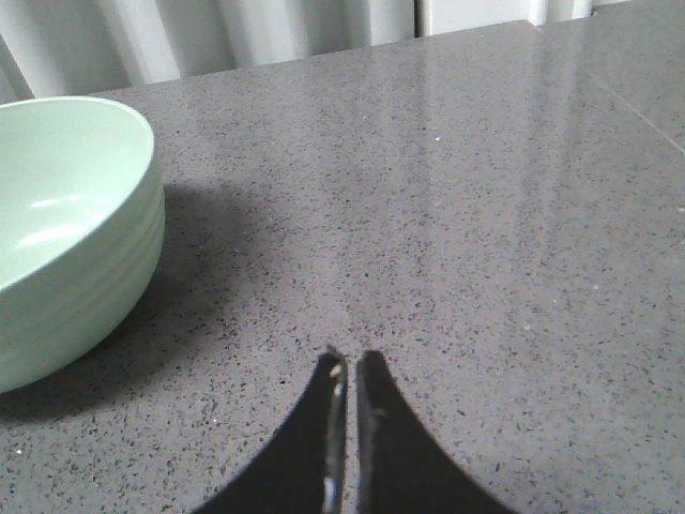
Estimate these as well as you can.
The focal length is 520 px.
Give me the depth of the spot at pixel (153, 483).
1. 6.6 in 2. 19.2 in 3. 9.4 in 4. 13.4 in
3.

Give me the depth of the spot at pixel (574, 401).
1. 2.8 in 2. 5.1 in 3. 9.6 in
3.

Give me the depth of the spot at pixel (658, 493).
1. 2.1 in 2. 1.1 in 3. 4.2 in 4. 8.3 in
4.

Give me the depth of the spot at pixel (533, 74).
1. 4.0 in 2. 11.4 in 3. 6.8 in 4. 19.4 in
4.

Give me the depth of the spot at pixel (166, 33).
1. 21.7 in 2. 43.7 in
1.

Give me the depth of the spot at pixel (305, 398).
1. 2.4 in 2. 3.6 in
2.

